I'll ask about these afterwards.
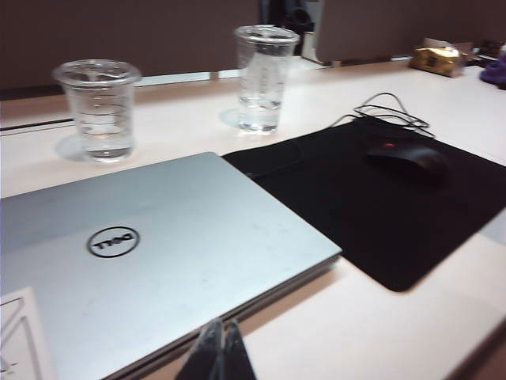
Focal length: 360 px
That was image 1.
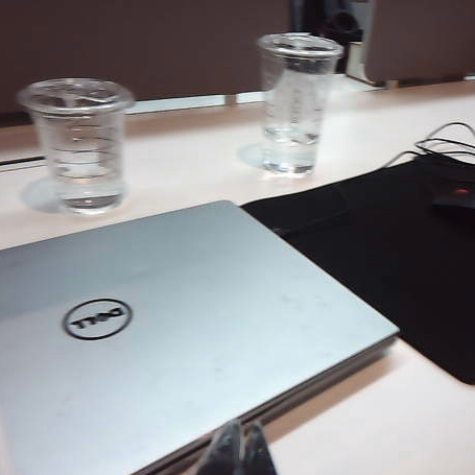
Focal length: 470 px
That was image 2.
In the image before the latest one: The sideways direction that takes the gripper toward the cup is left.
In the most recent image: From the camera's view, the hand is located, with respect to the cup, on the right.
